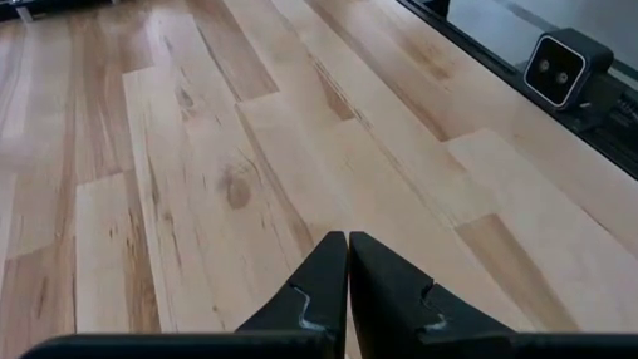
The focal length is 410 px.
- Guess how far the spot at pixel [275, 190] is from the lens.
- 289 millimeters.
- What distance is there between the spot at pixel [570, 176] and the spot at pixel [275, 190]?
- 206 millimeters.
- Distance of the spot at pixel [167, 102] from the lens?
- 368 millimeters.
- Which is closer to the camera if you compare the spot at pixel [534, 103] and the spot at pixel [170, 269]?
- The spot at pixel [170, 269].
